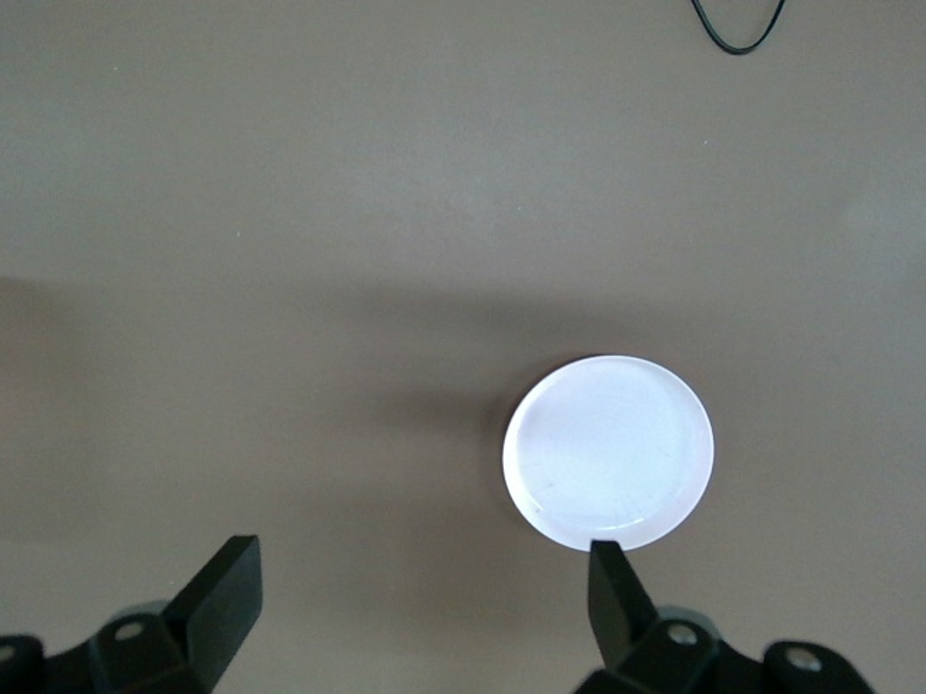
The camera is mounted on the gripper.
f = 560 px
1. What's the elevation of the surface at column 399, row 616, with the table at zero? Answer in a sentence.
Its height is 0.0 centimeters.
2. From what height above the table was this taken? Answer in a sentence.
The camera is at 48.8 centimeters.
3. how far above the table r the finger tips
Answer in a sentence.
The tips are 33.9 centimeters up.
